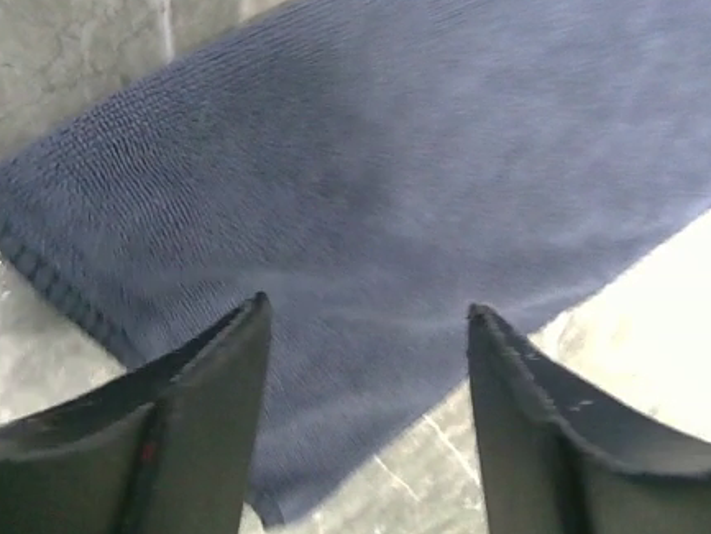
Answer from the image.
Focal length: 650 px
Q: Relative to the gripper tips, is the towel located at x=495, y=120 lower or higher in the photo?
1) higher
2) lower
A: 1
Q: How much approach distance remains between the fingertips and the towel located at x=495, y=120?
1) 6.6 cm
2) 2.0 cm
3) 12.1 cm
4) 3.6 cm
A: 1
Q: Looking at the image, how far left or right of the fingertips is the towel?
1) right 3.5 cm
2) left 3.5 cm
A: 1
